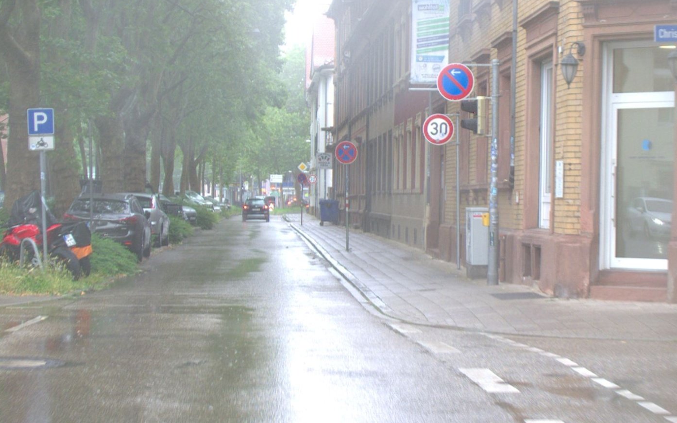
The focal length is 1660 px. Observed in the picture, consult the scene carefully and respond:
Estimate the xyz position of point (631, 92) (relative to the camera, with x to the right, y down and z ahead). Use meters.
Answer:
(4.73, -1.92, 27.06)

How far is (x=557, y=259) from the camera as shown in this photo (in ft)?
76.3

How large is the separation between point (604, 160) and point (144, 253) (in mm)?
13478

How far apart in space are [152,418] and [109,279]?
736 inches

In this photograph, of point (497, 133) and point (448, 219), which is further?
point (448, 219)

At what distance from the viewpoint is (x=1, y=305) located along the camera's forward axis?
76.5ft

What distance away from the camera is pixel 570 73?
23.0 metres

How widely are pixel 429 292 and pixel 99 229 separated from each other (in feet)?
21.1

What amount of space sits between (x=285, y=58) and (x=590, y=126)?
186ft

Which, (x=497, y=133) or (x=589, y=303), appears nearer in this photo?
(x=589, y=303)

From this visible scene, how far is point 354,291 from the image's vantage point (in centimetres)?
2694

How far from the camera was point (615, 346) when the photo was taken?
17.1m

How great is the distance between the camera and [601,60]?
2198cm

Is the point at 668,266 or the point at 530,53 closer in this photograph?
the point at 668,266

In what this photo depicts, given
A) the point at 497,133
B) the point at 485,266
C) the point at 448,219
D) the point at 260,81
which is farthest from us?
the point at 260,81

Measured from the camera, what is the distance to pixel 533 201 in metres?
26.0

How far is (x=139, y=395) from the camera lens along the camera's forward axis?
11.9 metres

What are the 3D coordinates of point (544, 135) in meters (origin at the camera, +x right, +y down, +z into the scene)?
(3.12, -1.15, 25.29)

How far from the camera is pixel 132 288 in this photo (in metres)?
27.8

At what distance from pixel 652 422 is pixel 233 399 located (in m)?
2.85

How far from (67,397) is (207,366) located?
45.4ft

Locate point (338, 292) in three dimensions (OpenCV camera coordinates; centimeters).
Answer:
(0, 126, 2602)

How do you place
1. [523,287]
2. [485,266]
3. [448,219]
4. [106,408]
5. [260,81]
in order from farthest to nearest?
1. [260,81]
2. [448,219]
3. [485,266]
4. [523,287]
5. [106,408]
